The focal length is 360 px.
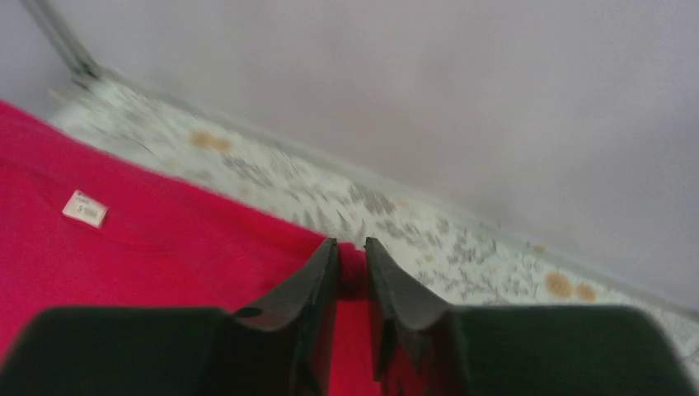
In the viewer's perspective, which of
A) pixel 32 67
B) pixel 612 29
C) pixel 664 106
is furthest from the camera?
pixel 32 67

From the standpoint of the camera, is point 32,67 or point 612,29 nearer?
point 612,29

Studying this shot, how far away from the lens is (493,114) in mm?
402

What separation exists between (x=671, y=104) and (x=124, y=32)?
71.8 cm

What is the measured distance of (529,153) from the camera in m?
0.423

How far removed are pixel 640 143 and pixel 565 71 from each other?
114 mm

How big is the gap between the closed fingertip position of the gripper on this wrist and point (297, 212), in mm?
402

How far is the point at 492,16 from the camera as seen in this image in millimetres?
323

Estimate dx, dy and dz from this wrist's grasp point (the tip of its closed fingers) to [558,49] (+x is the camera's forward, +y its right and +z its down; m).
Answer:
(0.172, 0.188, -0.157)

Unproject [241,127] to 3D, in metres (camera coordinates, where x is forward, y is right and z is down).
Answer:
(0.619, -0.194, -0.130)

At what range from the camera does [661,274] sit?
491mm

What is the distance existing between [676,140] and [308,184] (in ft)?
1.471

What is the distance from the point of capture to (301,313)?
0.074 meters

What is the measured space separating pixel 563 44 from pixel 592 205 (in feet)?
0.735

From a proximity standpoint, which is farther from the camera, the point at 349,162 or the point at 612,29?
the point at 349,162

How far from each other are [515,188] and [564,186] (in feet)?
0.189

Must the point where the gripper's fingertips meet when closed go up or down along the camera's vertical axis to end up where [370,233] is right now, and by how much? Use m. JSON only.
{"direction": "down", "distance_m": 0.029}

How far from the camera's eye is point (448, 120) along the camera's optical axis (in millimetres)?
434

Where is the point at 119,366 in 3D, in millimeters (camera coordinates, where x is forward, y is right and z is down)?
(31, -20, 14)

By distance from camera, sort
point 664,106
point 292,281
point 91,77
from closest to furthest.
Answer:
point 292,281, point 664,106, point 91,77

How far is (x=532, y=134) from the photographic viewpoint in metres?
0.402

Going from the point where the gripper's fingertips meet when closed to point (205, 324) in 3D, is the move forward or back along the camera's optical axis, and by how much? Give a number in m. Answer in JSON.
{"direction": "back", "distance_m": 0.116}

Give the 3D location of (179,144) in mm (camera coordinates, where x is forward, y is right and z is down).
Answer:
(593, -290, -96)

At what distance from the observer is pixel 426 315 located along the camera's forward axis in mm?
71

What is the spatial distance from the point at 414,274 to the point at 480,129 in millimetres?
217

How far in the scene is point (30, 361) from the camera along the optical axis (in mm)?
31
